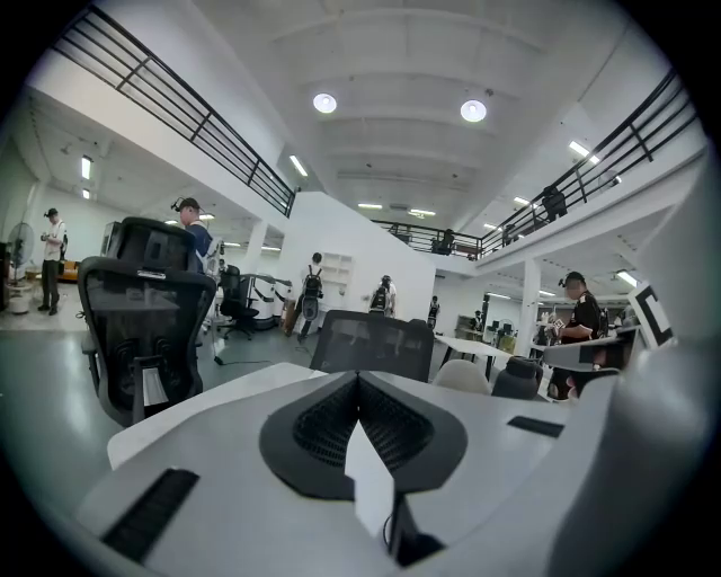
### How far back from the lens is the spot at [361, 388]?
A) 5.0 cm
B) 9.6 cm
B

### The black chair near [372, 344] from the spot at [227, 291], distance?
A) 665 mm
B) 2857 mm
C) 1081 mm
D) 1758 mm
B

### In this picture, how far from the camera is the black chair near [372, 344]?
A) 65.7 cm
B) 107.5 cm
A

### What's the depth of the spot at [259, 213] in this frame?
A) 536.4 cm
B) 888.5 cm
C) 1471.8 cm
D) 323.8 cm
D

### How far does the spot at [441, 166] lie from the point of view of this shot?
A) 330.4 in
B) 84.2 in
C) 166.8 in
C

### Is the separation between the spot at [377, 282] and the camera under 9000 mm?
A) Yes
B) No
A

